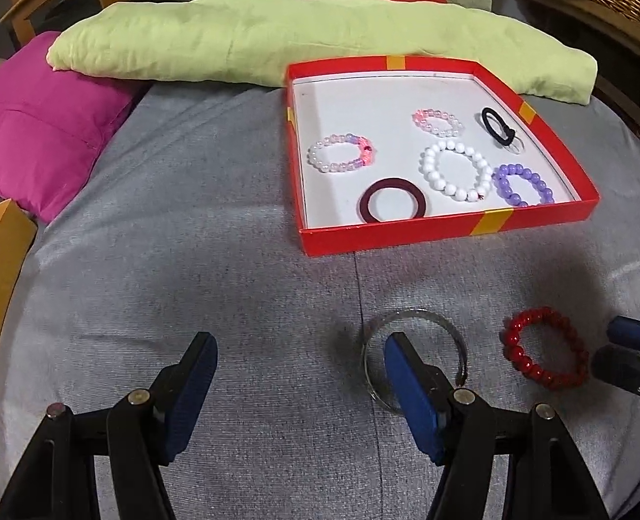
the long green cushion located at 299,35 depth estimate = 28.9 centimetres
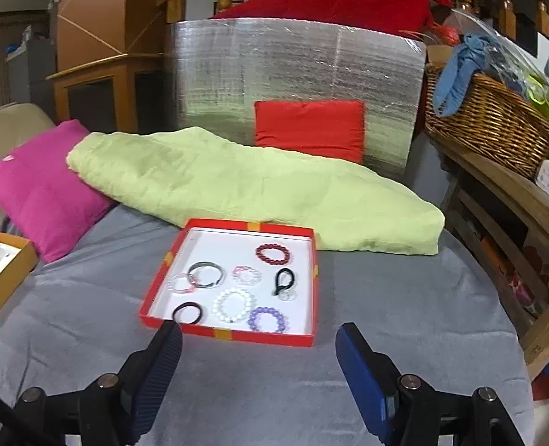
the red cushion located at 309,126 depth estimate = 98.6 centimetres
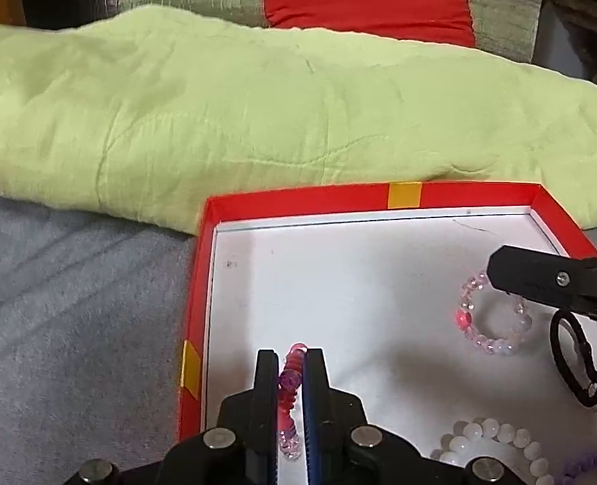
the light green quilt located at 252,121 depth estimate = 24.9 centimetres
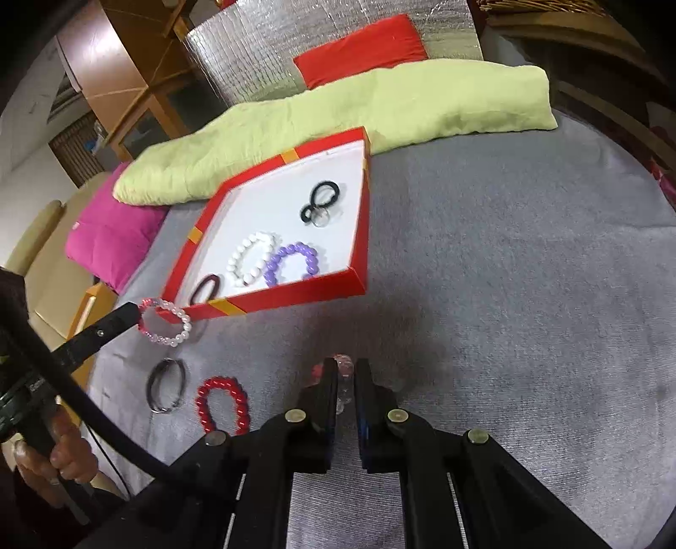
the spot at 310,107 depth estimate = 33.4 centimetres
